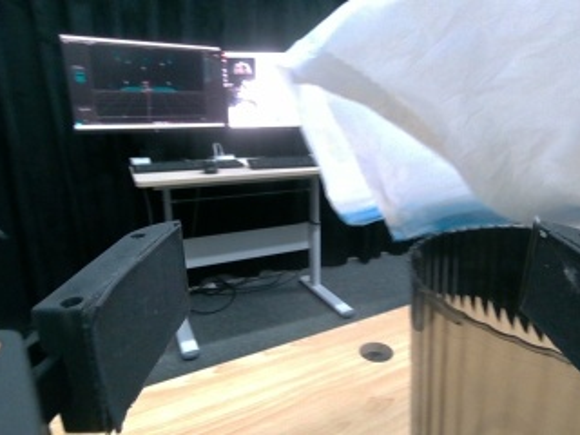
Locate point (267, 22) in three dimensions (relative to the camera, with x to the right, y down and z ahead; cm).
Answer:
(-11.1, -97.8, 197.6)

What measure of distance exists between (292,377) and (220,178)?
1.039 m

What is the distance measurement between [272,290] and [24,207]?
46.95 inches

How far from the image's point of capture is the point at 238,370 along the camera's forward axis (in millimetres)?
539

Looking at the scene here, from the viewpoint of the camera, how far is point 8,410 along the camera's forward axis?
0.166 ft

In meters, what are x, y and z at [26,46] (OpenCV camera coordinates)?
(-1.063, -0.693, 1.648)

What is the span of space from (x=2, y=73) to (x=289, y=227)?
136.3 centimetres

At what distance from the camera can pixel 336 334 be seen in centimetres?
61.9

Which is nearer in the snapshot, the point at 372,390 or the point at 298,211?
the point at 372,390

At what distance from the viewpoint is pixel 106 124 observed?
159.6cm

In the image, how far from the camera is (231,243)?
6.330ft

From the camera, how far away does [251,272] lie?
2278mm

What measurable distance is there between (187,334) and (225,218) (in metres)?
0.599

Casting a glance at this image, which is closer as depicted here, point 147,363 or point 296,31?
point 147,363

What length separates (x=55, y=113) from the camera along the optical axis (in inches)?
68.11

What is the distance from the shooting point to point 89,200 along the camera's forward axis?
1846 mm

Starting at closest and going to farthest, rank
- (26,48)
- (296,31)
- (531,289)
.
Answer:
(531,289) → (26,48) → (296,31)
